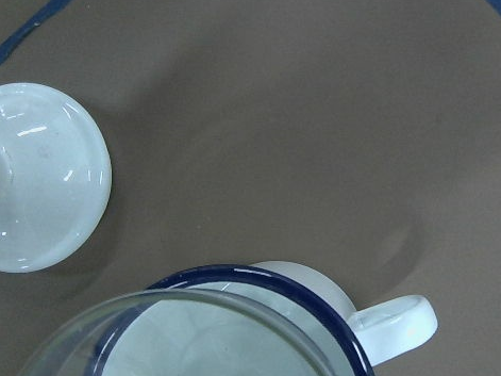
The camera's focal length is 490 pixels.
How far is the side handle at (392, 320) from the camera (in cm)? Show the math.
Real span ≈ 2.2 cm
Endpoints: (385, 302), (406, 352)
Apparent span = √((406 - 385)² + (352 - 302)²) = 54 px
Depth = focal length · real span / apparent span = 490 · 2.2 / 54 = 20.0 cm
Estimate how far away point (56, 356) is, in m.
0.200
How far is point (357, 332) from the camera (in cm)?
19.8
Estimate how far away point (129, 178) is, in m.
0.286
